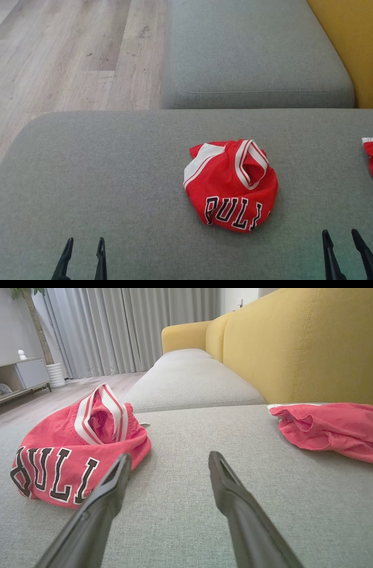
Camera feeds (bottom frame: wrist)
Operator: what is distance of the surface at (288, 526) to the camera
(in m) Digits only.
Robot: 0.186
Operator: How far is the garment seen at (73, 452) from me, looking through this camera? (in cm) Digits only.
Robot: 20.3
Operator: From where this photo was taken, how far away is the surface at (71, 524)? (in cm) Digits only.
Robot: 5.9
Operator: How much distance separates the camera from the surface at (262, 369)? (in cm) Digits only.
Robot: 78.5
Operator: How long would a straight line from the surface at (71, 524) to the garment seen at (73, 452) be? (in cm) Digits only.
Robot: 16.9
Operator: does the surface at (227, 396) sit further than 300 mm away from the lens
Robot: Yes.
